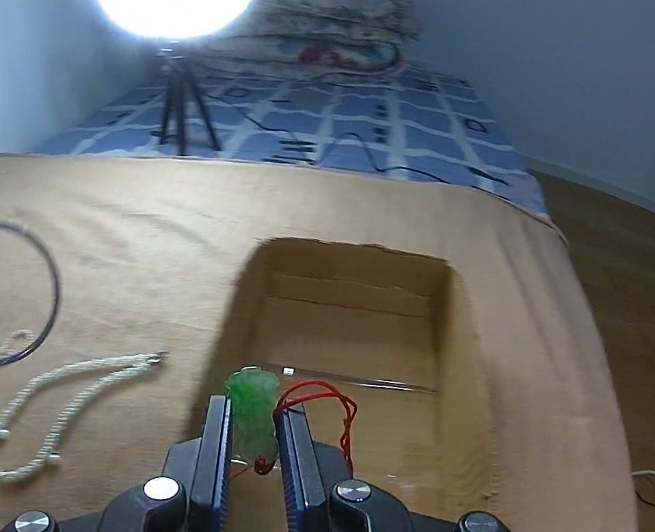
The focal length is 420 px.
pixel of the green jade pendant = 253,405
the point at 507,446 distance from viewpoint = 27.0 centimetres
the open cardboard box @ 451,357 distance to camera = 29.1 centimetres
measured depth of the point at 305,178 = 53.9 centimetres
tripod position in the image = 174,87
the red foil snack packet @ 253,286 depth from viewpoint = no red foil snack packet in view
